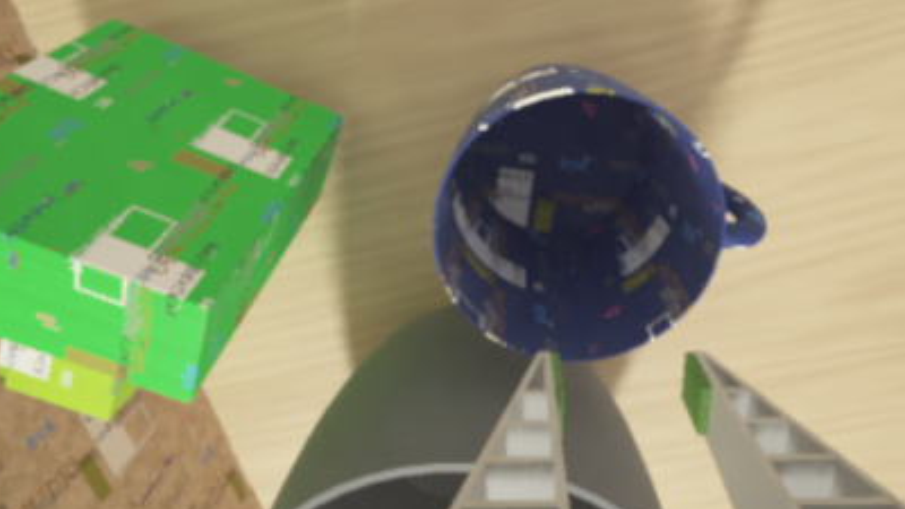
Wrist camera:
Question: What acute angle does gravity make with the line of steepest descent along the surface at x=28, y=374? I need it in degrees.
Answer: 90

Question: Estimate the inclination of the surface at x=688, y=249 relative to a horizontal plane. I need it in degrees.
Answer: 88

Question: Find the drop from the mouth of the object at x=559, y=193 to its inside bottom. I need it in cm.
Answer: 10.8

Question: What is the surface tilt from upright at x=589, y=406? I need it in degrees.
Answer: 4

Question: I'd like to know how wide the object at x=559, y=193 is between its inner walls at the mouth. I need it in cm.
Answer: 9.3

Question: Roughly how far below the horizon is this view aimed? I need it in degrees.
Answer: 66

